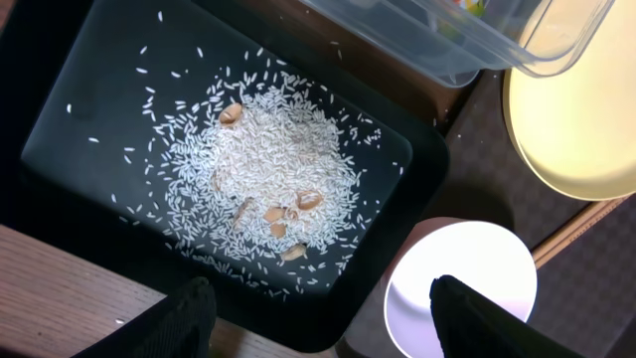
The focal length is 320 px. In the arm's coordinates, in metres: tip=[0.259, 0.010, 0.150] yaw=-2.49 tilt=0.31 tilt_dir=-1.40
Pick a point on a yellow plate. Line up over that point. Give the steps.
Yellow plate: pixel (568, 109)
Going straight down, the gripper lands at: (288, 188)
Offset right in the picture ≈ 0.233 m
Offset up in the picture ≈ 0.063 m
Picture right, in the arm's axes = (cos(yaw), sin(yaw)) = (cos(-2.49), sin(-2.49)) = (-0.795, -0.606)
Picture up, in the arm's axes = (-sin(yaw), cos(yaw)) = (0.606, -0.795)
Move = offset right × picture right + offset up × picture up = 0.233 × (-0.795, -0.606) + 0.063 × (0.606, -0.795) = (-0.147, -0.191) m
Target = tip + move = (0.259, 0.010) + (-0.147, -0.191) = (0.112, -0.181) m
Length of the move = √((-0.147)² + (-0.191)²) = 0.241 m
Lined up to begin with (within 0.02 m)? 0.241 ≥ 0.02, so no
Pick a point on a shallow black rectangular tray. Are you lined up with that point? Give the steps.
Shallow black rectangular tray: pixel (58, 209)
Going straight down, the gripper lands at: (288, 188)
Offset right in the picture ≈ -0.163 m
Offset up in the picture ≈ -0.013 m
Picture right, in the arm's axes = (cos(yaw), sin(yaw)) = (cos(-2.49), sin(-2.49)) = (-0.795, -0.606)
Picture up, in the arm's axes = (-sin(yaw), cos(yaw)) = (0.606, -0.795)
Move = offset right × picture right + offset up × picture up = -0.163 × (-0.795, -0.606) + (-0.013) × (0.606, -0.795) = (0.122, 0.109) m
Target = tip + move = (0.259, 0.010) + (0.122, 0.109) = (0.381, 0.119) m
Length of the move = √(0.122² + 0.109²) = 0.164 m
Lined up (within 0.02 m)? 0.164 ≥ 0.02, so no
